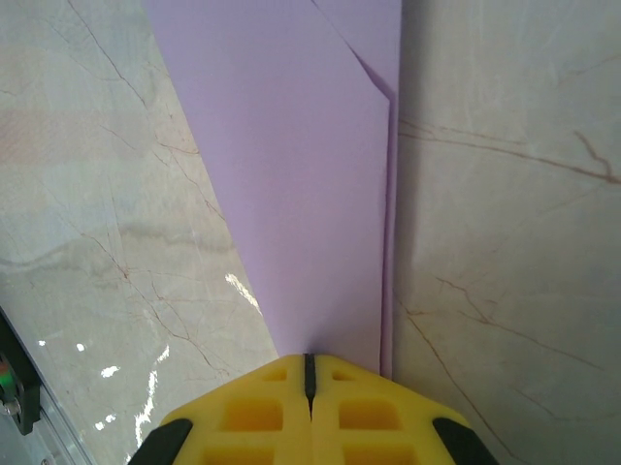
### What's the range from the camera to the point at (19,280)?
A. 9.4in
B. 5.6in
A

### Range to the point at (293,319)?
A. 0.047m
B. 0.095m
B

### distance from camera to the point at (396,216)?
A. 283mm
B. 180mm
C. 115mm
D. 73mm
D

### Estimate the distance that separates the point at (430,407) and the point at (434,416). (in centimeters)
0.3cm.

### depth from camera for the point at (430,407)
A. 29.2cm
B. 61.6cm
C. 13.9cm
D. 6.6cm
D

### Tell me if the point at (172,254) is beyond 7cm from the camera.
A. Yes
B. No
A

